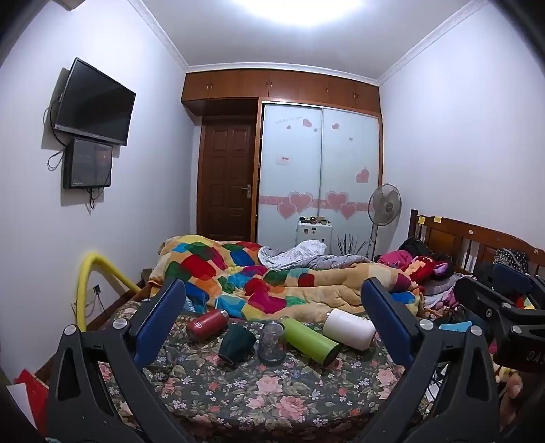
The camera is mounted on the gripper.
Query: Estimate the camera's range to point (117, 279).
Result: 126.8 centimetres.
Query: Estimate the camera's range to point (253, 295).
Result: 81.6 centimetres.
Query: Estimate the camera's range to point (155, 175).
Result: 190.5 centimetres.
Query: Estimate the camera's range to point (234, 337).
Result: 42.2 centimetres.
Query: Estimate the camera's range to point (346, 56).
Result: 173.2 centimetres.
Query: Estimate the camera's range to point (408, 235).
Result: 163.0 centimetres.
